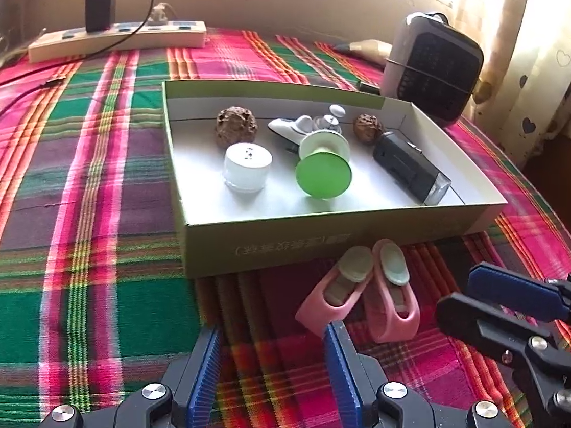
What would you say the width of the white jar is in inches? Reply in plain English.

That'd be about 1.0 in.

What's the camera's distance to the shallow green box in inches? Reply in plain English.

Roughly 5.8 in from the viewpoint.

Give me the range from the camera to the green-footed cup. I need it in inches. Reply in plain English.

7.0 in, roughly.

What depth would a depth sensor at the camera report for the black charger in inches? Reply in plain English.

Depth: 10.8 in.

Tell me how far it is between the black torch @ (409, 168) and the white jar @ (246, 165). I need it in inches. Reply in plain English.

Best guess: 4.9 in.

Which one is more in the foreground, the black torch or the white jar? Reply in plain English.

The white jar, I think.

